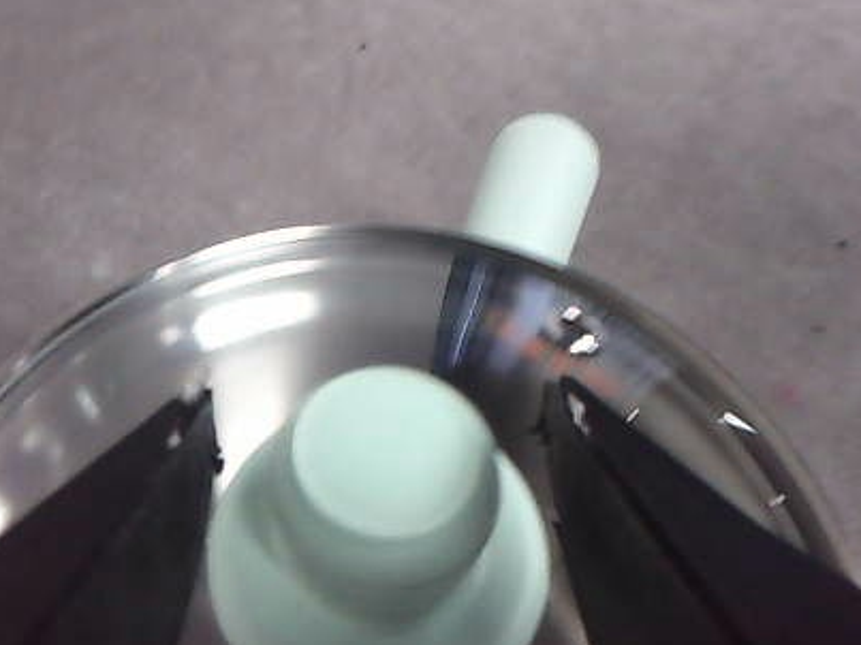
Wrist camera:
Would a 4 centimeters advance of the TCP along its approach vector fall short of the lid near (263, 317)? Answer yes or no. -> yes
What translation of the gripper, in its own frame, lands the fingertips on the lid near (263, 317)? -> Shift 0.026 meters to the left, 0.027 meters down and 0.075 meters forward.
